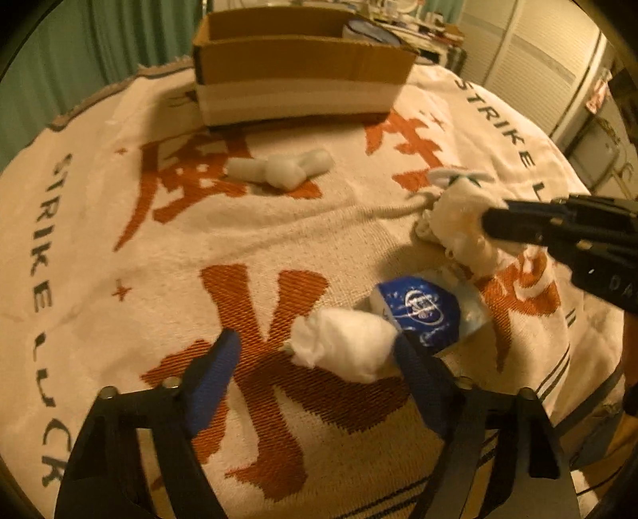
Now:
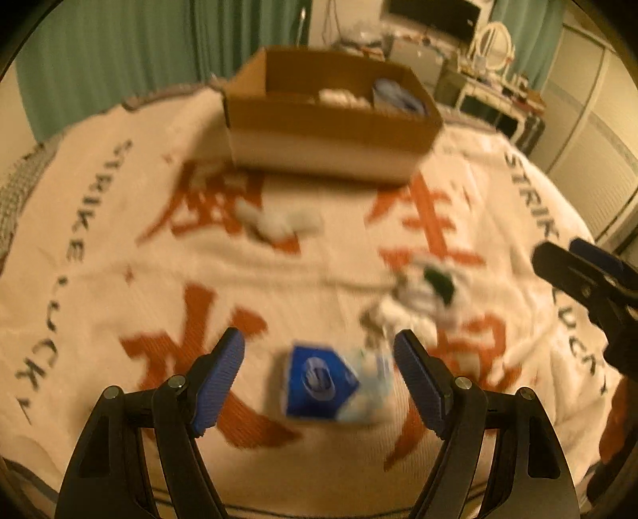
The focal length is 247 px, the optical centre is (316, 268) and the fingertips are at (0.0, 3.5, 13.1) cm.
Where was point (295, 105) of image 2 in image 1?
[279, 41]
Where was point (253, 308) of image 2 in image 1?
[299, 265]
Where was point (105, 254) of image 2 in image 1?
[79, 281]
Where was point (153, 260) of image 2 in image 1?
[144, 258]
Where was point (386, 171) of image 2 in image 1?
[372, 102]
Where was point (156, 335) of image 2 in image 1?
[188, 348]
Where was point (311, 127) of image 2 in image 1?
[294, 67]
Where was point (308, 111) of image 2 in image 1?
[294, 47]
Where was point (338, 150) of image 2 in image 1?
[323, 88]
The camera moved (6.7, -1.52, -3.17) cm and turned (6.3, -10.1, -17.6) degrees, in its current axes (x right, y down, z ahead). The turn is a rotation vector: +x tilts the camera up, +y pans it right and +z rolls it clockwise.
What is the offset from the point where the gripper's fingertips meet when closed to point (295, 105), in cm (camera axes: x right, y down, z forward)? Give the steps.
In image 1: (279, 41)
Lens distortion: too large to triangulate
Depth: about 18.1 cm
Right of the camera: about -1.8 cm
Down from the camera: about -14.3 cm
From the fingertips = (right, down, depth) - fingertips = (-1.8, -14.3, 18.1) - (0.0, 3.5, 13.1) = (-1.8, -17.8, 5.0) cm
Between the fingers? no
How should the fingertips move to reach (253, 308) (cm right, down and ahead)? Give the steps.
In image 1: (299, 265)
Lens distortion: small
Without the rotation = (299, 265) rotated by (-6.3, 10.1, 17.6) degrees = (340, 294)
Disparity in x = 340 - 253 = 87 px
Pixels from centre = 340 - 316 = 24 px
Depth = (focal length * move right - pixels from centre * move ahead) / disparity = (247 * 6.7 - 24 * (-3.17)) / 87 = (1654.9 - (-76.08)) / 87 = 1730.98 / 87 = 19.9 cm
Right of the camera = (x - centre x) * depth / focal length = (253 - 316) * 19.9 / 247 = -5.1 cm
Down from the camera = (y - centre y) * depth / focal length = (308 - 268) * 19.9 / 247 = 3.2 cm
From the fingertips = (right, down, depth) - fingertips = (-5.1, 3.2, 19.9) - (0.0, 3.5, 13.1) = (-5.1, -0.3, 6.8) cm
Between the fingers? no
